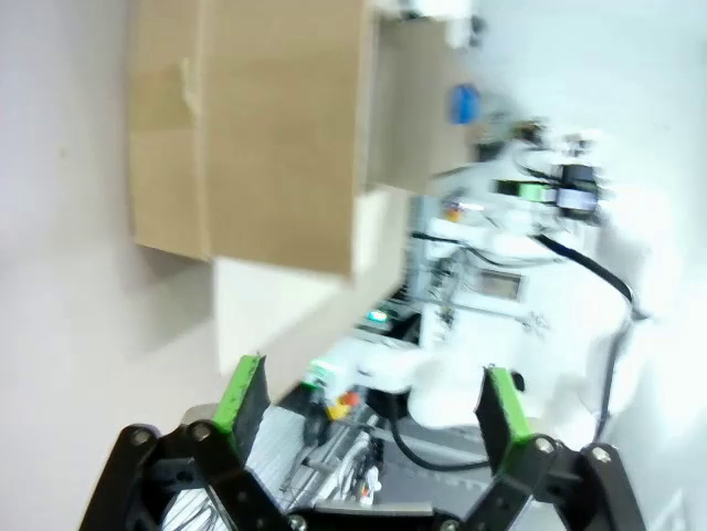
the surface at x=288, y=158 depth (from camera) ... 9.4 in
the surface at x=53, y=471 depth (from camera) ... 10.5 in
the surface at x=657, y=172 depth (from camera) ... 95.1 in
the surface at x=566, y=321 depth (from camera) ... 120.7 in
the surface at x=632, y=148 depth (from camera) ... 97.0 in
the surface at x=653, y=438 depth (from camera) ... 87.8 in
